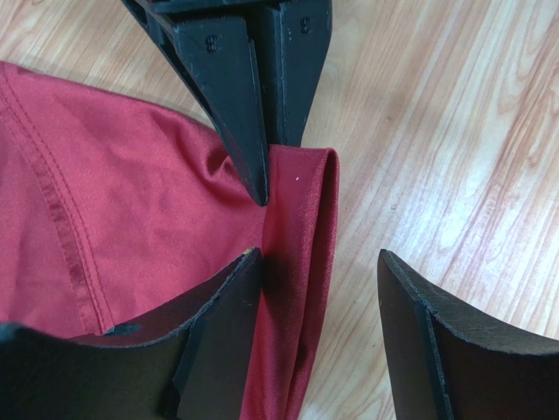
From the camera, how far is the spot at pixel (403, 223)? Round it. approximately 0.18 metres
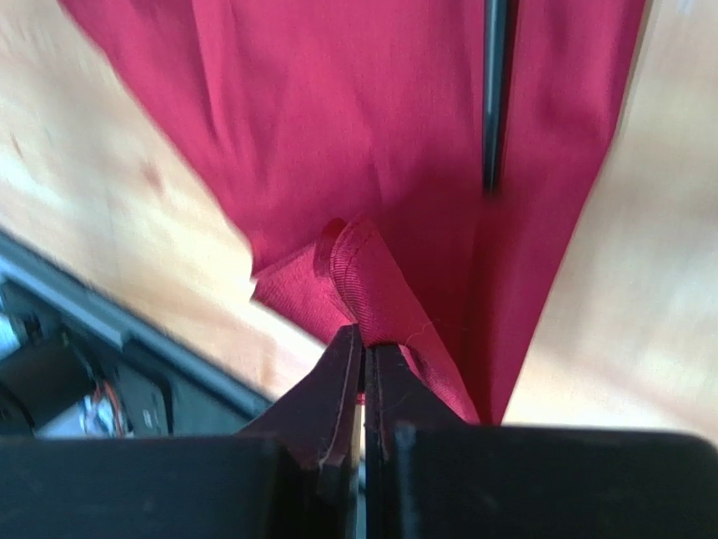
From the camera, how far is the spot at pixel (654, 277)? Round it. approximately 0.17 metres
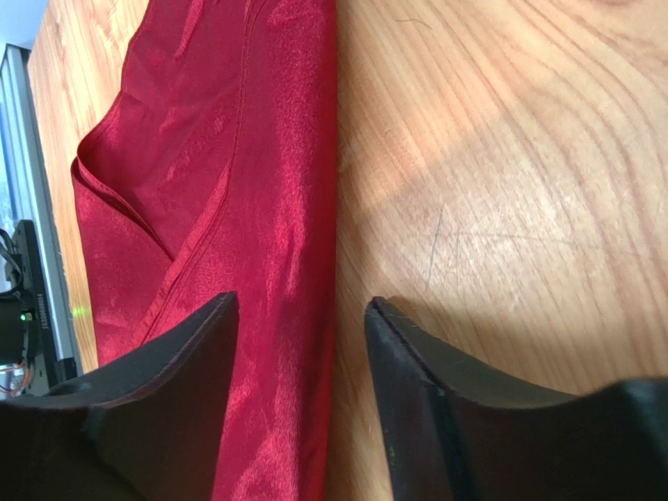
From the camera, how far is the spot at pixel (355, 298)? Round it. approximately 0.16 metres
